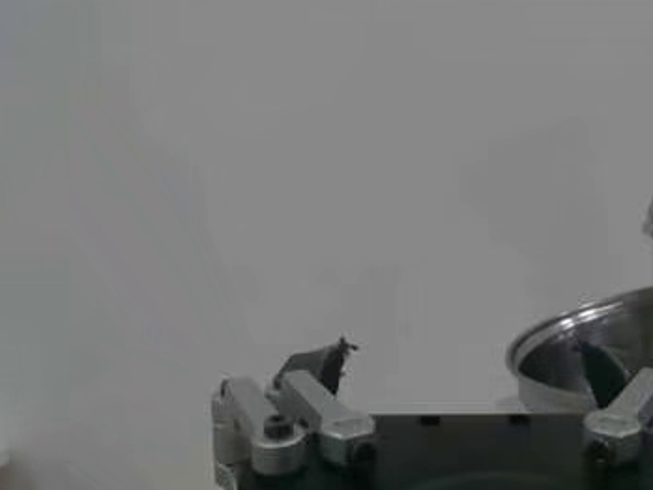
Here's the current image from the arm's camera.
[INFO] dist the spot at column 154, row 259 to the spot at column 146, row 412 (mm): 164
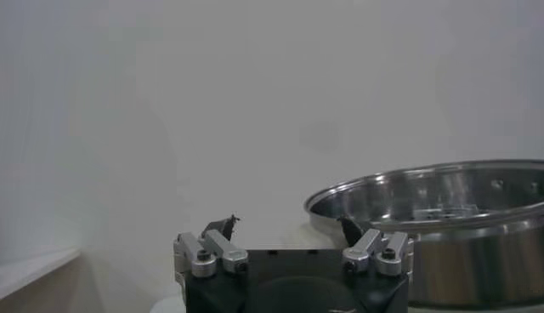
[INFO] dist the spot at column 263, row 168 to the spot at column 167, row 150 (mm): 219
